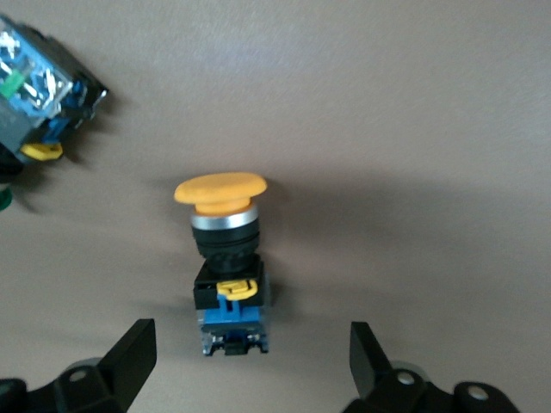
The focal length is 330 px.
depth from camera for the yellow button located at <217, 194>
Reply in plain English.
Answer: As far as I can tell, the yellow button located at <217, 194> is 5.4 inches from the camera.
What is the true length of the yellow button located at <217, 194>, not its size in pixels? Reply in plain English.
Answer: The longest visible dimension of the yellow button located at <217, 194> is 1.5 inches.
